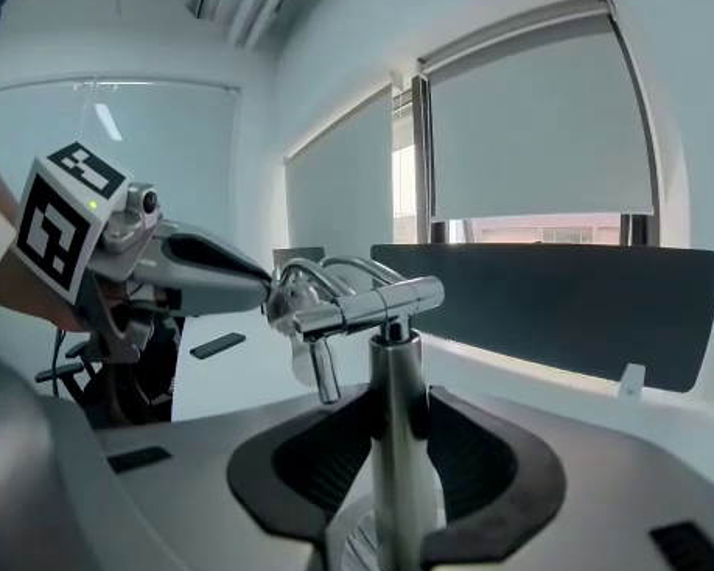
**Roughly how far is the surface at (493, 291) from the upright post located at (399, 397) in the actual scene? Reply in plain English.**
Somewhere around 42.1 cm.

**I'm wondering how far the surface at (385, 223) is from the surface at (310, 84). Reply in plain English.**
The distance is about 103.9 cm.

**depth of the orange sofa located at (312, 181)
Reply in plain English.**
I'd need a view that shows the orange sofa, and this one doesn't.

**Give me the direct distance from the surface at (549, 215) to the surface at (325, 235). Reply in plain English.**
Around 116.2 cm.

